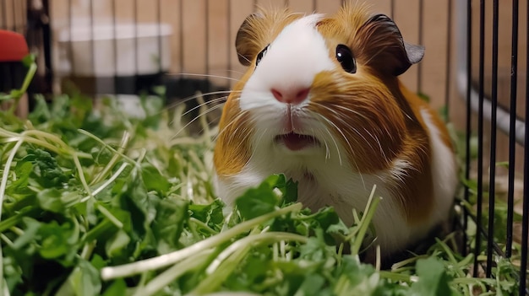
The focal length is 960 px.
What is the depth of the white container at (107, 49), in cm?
82.0
